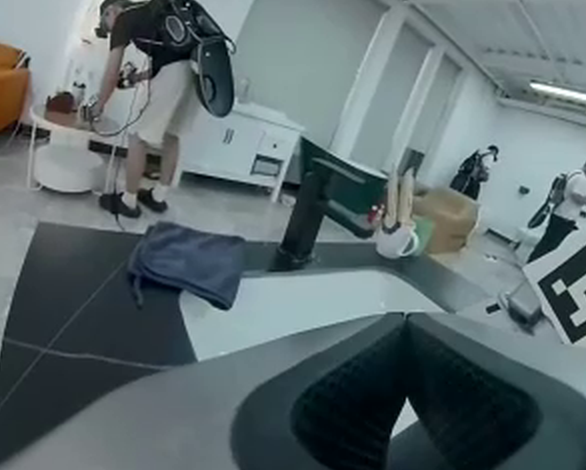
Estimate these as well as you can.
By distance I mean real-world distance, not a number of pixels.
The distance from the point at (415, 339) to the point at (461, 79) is 4734 mm.
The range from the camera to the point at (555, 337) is 161 mm.
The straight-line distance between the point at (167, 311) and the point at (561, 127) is 4909 mm.
